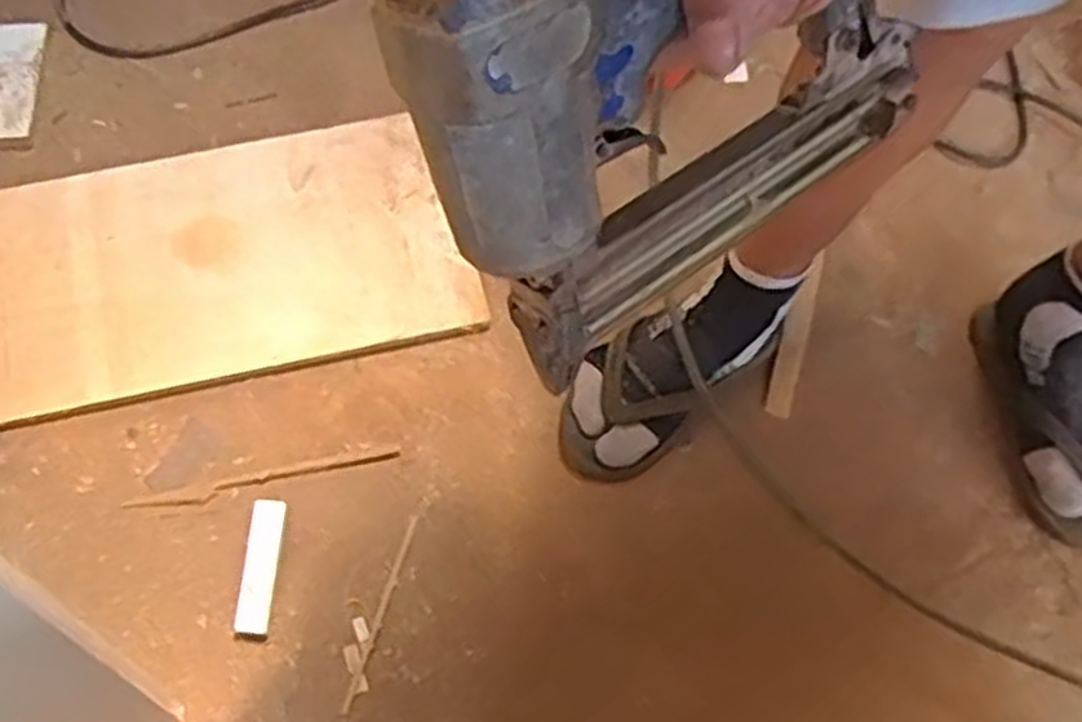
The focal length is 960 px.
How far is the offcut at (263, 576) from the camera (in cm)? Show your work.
Opposite edges: (271, 499), (249, 637)
Physical size ≈ 11.5 cm
Size in pixels = √((271 - 249)² + (637 - 499)²) = 140 px
Distance from the camera = focal length · physical size / size in pixels = 960 · 11.5 / 140 = 78.9 cm
